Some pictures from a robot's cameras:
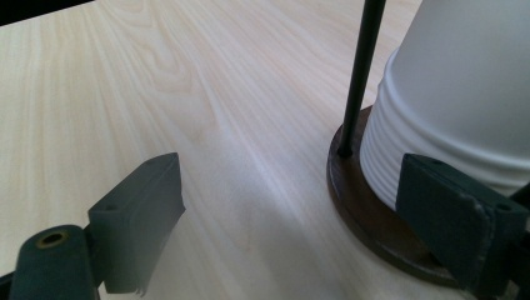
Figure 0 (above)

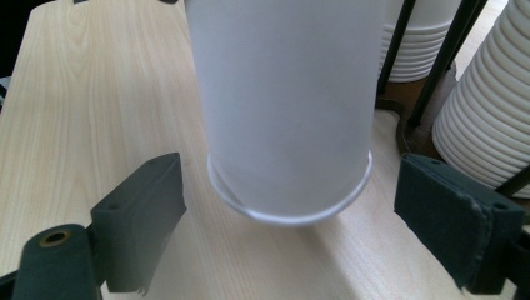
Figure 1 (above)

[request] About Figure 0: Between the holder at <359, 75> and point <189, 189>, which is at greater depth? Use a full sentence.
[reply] For the holder at <359, 75> versus point <189, 189>, the deeper object is point <189, 189>.
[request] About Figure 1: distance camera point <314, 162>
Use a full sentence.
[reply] The camera sees point <314, 162> at a depth of 101 millimetres.
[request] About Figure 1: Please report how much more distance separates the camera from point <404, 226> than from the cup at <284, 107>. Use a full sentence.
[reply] Point <404, 226> is more remote from the camera than the cup at <284, 107> by 69 millimetres.
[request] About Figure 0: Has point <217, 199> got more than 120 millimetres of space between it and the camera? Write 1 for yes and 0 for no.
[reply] 1
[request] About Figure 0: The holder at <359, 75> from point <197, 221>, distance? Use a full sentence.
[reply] The real-world distance between the holder at <359, 75> and point <197, 221> is approximately 109 millimetres.
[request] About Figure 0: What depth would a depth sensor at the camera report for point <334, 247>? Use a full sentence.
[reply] The image puts point <334, 247> at a depth of 132 millimetres.
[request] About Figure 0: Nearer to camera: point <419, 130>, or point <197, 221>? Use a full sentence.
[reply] Comparing how far point <419, 130> and point <197, 221> are from the camera, the nearer is point <419, 130>.
